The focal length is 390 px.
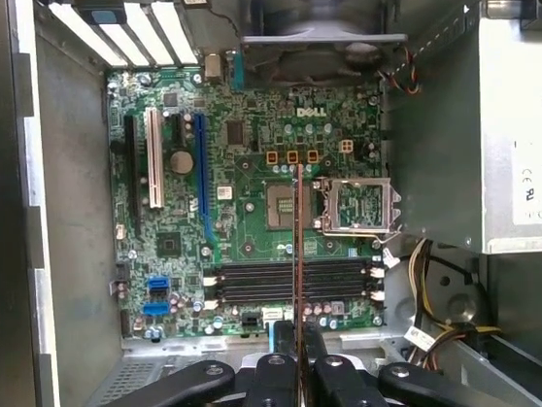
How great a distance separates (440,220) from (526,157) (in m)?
0.068

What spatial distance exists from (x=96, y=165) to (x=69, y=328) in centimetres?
13.3

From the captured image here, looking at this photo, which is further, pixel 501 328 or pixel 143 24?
pixel 501 328

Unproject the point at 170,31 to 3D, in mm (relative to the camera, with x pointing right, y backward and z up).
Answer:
(-71, -271, 121)

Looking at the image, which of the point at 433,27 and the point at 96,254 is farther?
the point at 96,254

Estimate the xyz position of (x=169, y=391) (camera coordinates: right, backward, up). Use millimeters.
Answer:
(-26, -97, -48)

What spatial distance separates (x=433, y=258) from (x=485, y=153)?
175mm

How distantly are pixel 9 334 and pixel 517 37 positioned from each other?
31.1 cm

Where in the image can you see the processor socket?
(288, 204)

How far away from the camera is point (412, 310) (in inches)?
14.60

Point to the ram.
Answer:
(297,270)

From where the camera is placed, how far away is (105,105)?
0.340 m

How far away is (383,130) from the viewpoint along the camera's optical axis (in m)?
0.357

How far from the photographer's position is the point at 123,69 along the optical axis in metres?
0.342

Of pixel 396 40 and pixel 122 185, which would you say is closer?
pixel 396 40

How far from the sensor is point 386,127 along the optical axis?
357mm

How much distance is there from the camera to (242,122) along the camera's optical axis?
1.136ft

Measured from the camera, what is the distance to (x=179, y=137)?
1.122ft

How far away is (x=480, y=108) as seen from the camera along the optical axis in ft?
0.700
